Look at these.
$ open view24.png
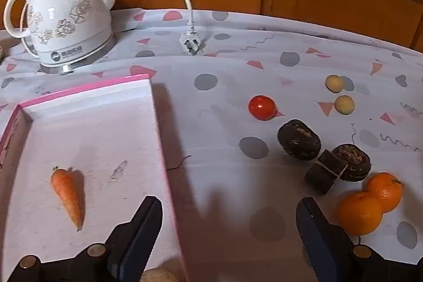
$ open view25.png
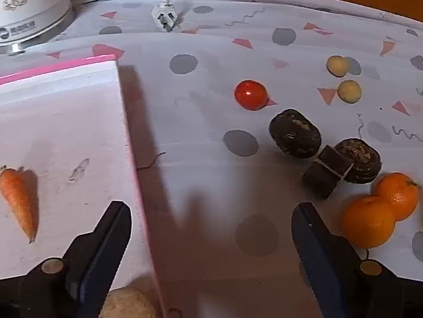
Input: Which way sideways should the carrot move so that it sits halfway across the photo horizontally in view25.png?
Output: right
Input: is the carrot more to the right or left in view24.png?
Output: left
